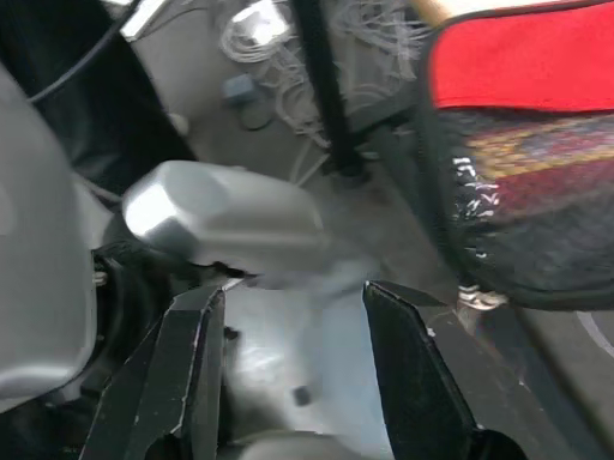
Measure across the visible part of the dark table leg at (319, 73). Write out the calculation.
Physical span ≈ 6.2 cm
Opposite edges: (308, 77), (337, 69)
Apparent span = √((337 − 308)² + (77 − 69)²) = 30 px
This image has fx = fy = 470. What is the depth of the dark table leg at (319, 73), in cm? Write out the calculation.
Depth = focal length × physical span / apparent span = 470 × 6.2 / 30 = 97.1 cm
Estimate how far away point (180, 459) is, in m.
0.062
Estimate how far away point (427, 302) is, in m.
0.084
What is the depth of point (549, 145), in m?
0.198
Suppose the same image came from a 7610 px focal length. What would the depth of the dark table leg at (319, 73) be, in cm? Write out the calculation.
Depth = focal length × physical span / apparent span = 7610 × 6.2 / 30 = 1572.7 cm
